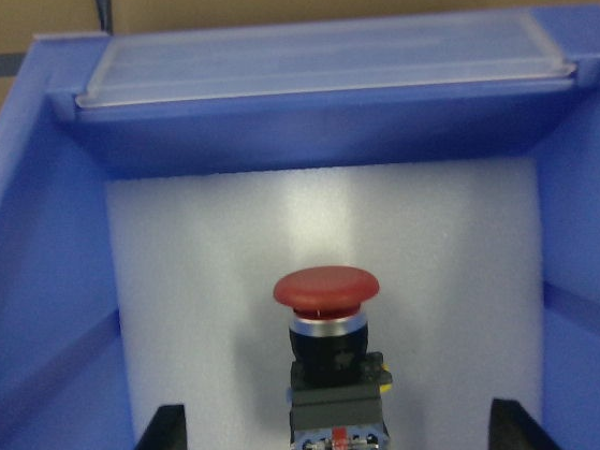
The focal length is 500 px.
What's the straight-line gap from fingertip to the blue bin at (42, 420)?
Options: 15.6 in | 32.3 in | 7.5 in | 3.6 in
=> 3.6 in
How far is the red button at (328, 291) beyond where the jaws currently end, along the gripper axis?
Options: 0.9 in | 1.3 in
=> 0.9 in
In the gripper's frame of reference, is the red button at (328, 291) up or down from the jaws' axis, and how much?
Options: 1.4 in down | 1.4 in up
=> 1.4 in up
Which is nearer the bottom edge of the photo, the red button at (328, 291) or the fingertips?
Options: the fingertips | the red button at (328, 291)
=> the fingertips
